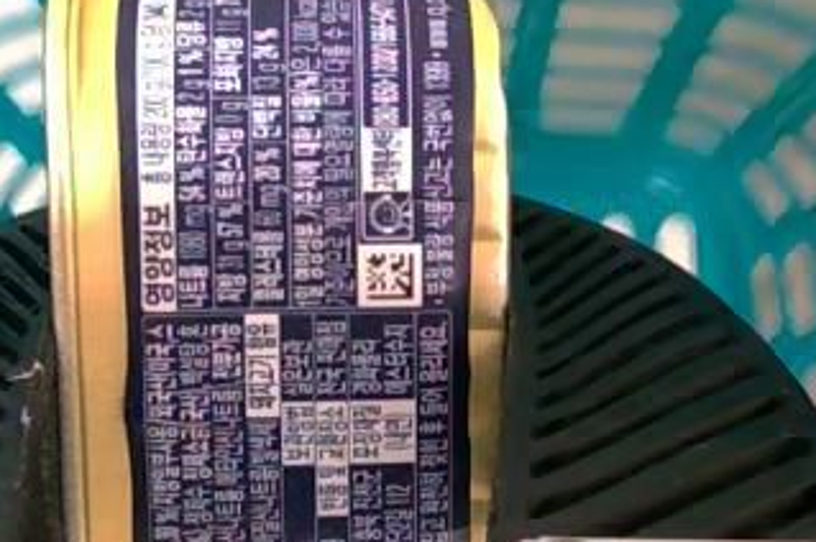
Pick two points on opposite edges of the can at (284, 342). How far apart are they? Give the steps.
Physical size: about 4.7 cm
Edge pixels: (59, 351), (501, 334)
Size in pixels = sqrt((501 - 59)^2 + (351 - 334)^2) = 442 px
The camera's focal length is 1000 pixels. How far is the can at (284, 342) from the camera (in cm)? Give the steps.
Depth = focal length * physical size / size in pixels = 1000 * 4.7 / 442 = 10.6 cm
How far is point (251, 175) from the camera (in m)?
0.105
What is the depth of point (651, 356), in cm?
10.2
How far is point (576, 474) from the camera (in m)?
0.087
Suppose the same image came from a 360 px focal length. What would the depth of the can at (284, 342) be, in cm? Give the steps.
Depth = focal length * physical size / size in pixels = 360 * 4.7 / 442 = 3.8 cm
